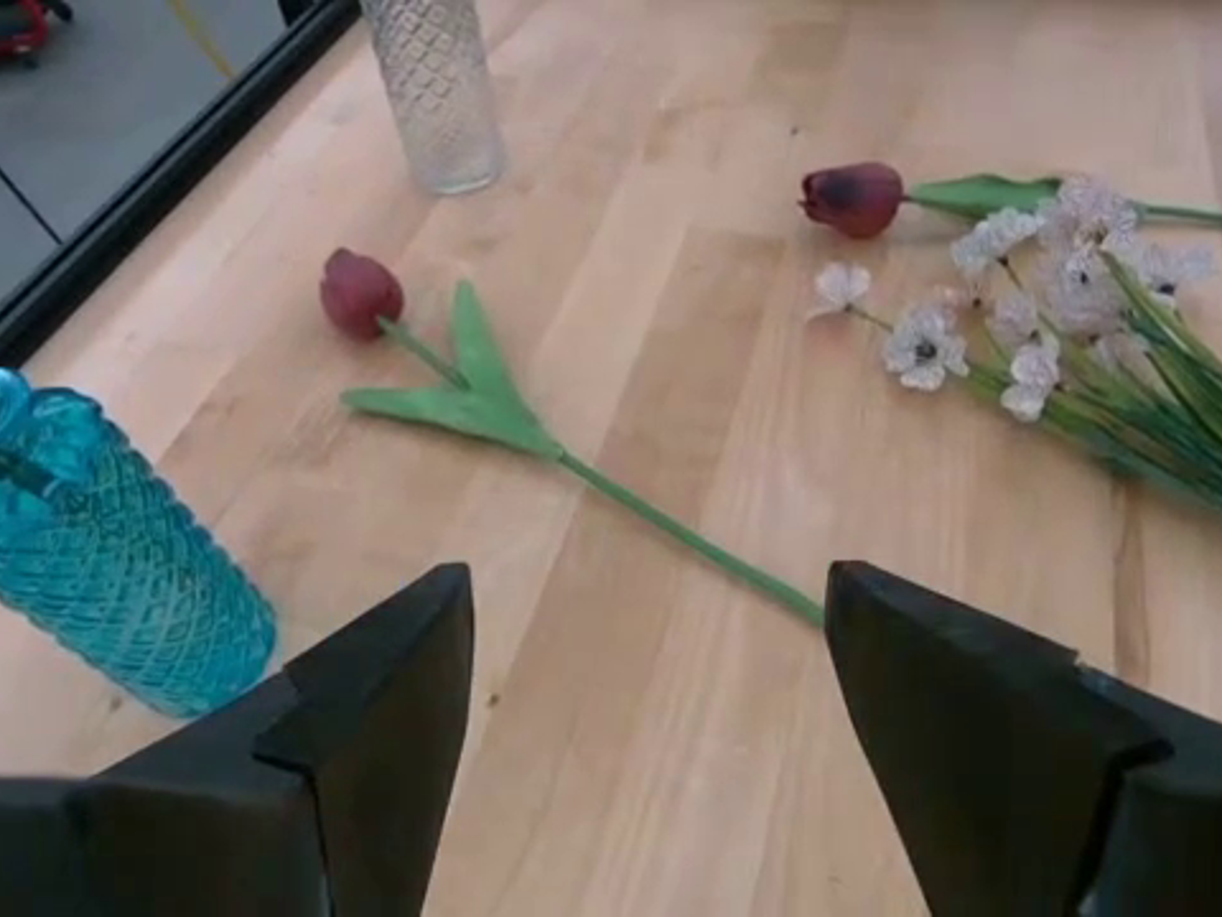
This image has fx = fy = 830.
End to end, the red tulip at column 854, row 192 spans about 4.4cm.
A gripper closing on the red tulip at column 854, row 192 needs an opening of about 3.1cm.
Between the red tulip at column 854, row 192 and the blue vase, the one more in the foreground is the blue vase.
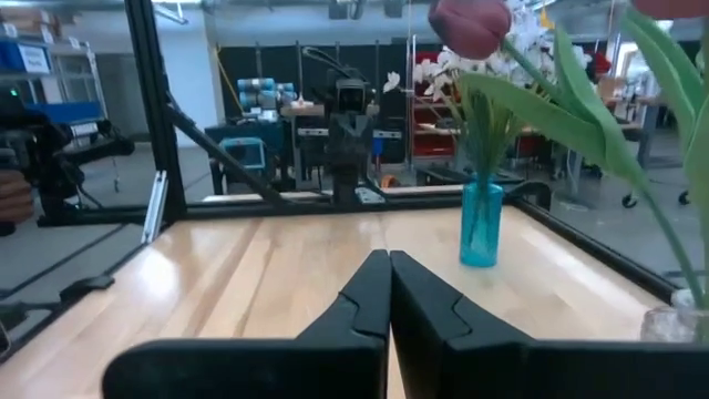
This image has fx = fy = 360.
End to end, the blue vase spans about 11.8cm.
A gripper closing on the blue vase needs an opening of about 5.1cm.
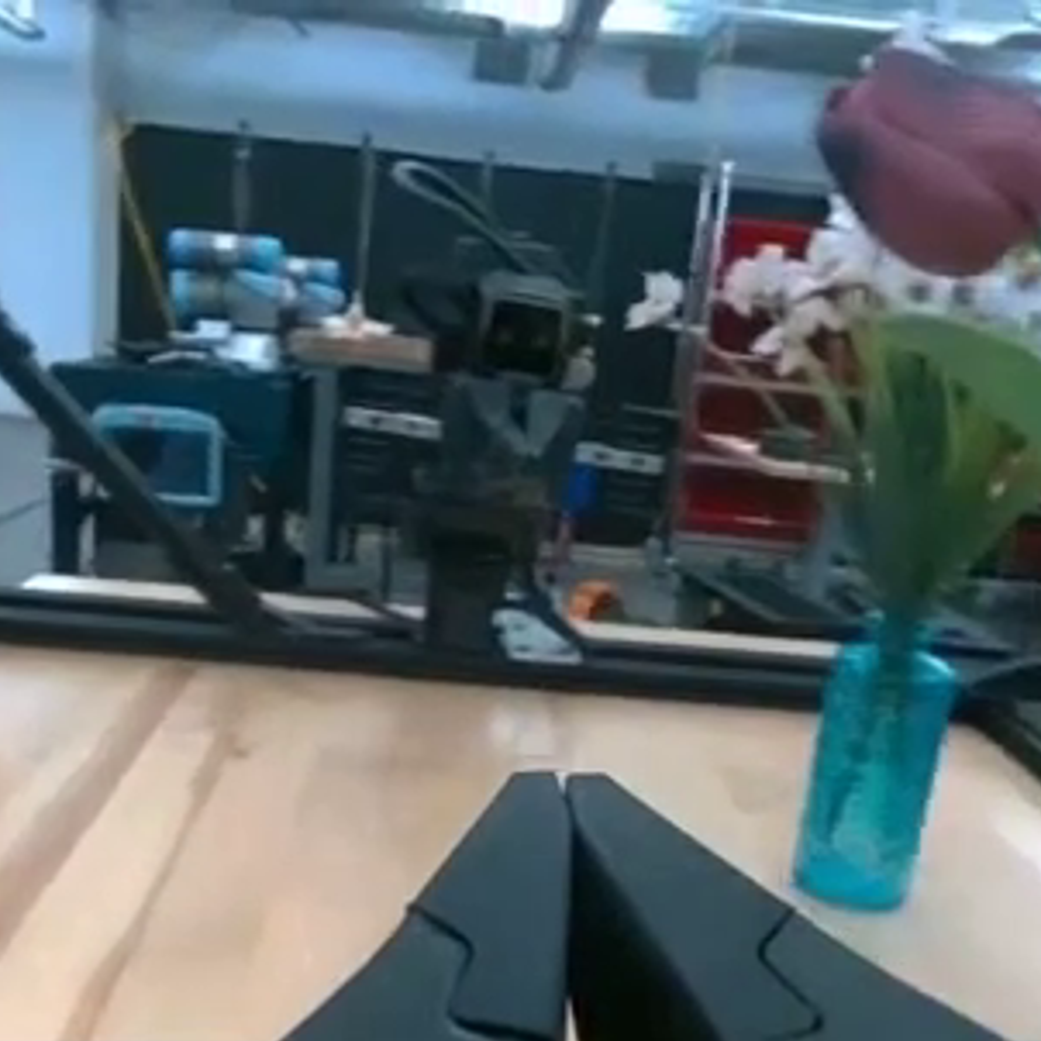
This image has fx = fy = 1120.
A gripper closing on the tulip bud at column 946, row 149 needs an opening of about 4.6cm.
